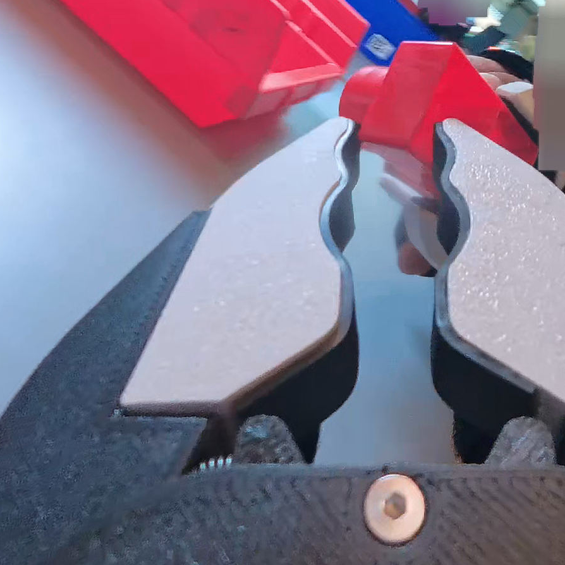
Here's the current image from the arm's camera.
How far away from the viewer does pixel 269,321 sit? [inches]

~3.1 inches.

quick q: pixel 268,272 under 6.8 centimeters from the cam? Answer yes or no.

No.

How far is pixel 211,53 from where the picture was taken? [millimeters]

~313 millimeters.

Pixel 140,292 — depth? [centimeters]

~8.7 centimeters.

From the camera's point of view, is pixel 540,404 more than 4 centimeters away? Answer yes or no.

Yes.

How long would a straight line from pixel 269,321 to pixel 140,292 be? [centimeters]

~2.1 centimeters.

